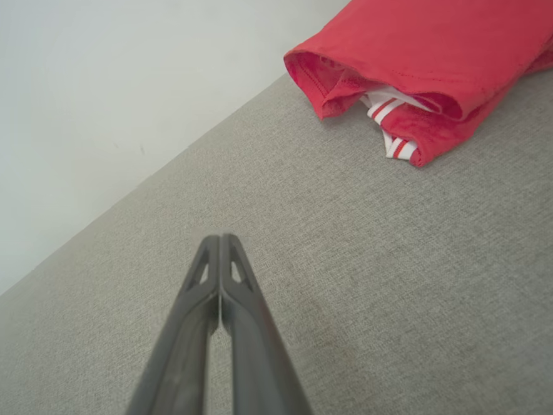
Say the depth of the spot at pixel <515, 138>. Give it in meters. 0.181m.
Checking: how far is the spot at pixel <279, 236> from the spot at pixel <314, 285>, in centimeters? 4.6cm.
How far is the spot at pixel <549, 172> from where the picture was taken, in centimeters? 16.1cm.
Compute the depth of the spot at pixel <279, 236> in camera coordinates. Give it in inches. 8.2in.
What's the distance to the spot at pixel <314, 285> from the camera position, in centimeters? 17.3cm.
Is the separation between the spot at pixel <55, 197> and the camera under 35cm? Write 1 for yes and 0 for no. 0
